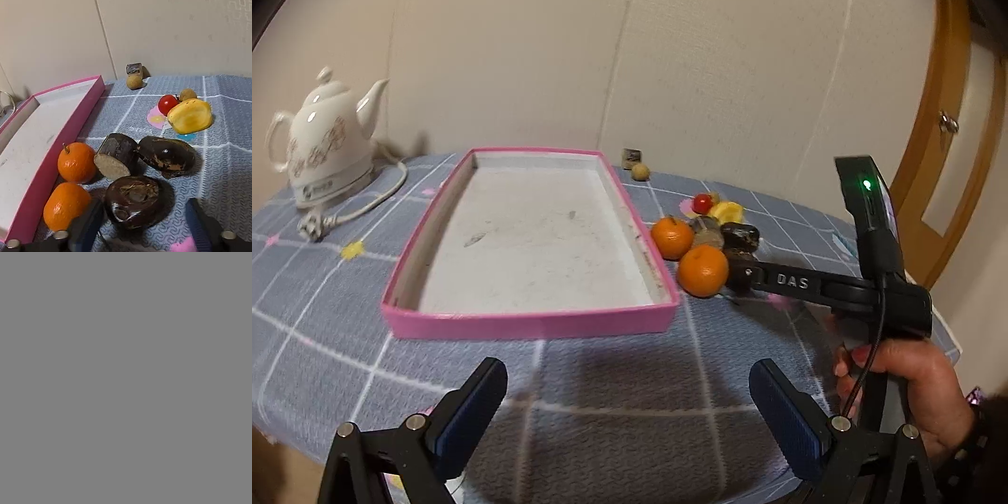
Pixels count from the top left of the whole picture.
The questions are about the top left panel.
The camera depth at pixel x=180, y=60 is 30 cm.
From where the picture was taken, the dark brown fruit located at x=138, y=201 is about 11 cm away.
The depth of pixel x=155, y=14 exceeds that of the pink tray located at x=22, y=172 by 6 cm.
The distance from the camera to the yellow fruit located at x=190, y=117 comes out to 18 cm.
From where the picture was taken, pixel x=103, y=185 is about 15 cm away.
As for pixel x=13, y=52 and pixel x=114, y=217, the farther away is pixel x=13, y=52.
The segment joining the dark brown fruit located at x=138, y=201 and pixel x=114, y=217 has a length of 2 cm.
